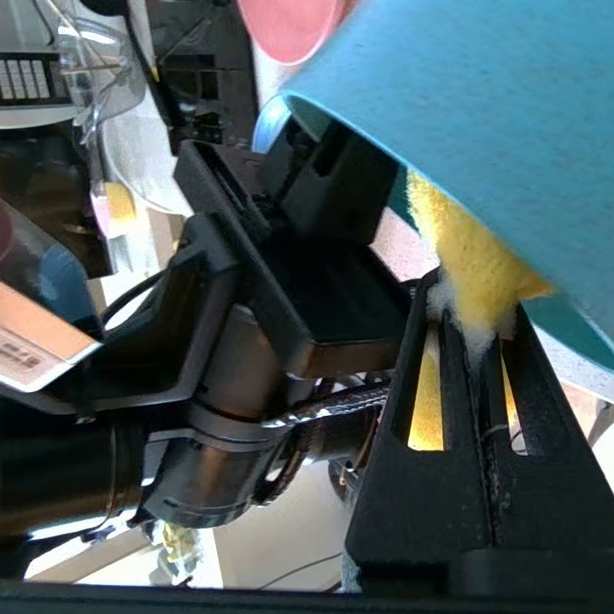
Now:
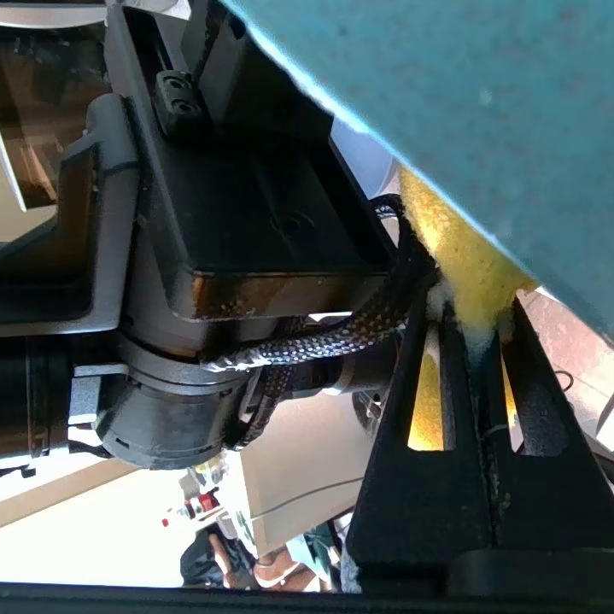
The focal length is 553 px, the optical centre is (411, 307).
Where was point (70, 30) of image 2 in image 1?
[38, 128]
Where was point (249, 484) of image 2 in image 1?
[225, 570]
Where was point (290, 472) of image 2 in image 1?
[267, 553]
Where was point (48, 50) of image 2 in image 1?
[14, 147]
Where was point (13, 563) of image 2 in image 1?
out of view
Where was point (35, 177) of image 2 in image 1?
out of view
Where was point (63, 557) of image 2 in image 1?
out of view
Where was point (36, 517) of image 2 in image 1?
out of view
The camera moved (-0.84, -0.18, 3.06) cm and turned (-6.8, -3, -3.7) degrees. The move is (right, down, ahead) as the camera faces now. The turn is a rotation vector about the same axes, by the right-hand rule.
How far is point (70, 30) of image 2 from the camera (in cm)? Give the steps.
In image 1: (38, 128)
Lens distortion: small
Without the rotation = (38, 128) rotated by (6.8, 3, 3.7) degrees = (76, 36)
Parallax in x = 76 - 70 = 6 px, too small to triangulate
Depth by eye ≈ 107.3 cm
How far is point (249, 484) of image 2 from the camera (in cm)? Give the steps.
In image 1: (225, 570)
Lens distortion: small
Without the rotation = (225, 570) rotated by (6.8, 3, 3.7) degrees = (251, 479)
Parallax in y = 479 - 484 = -5 px, too small to triangulate
Depth by eye ≈ 158.8 cm
